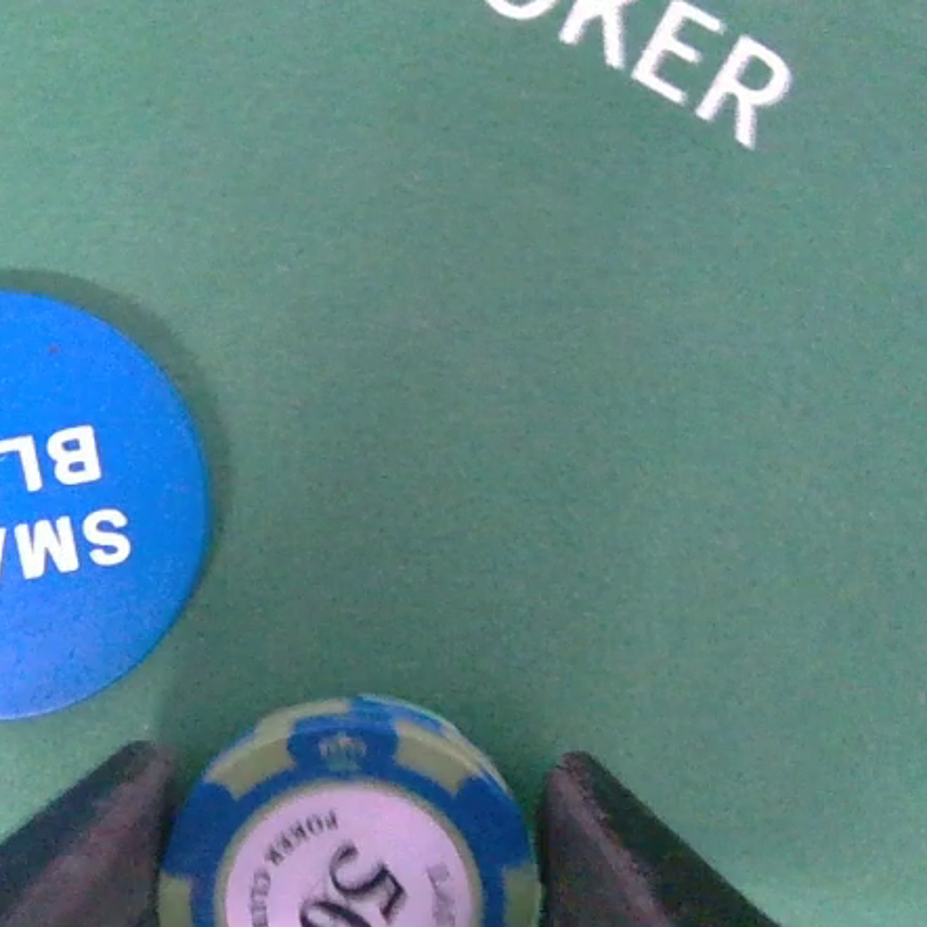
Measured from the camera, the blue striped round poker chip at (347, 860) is 84 millimeters away.
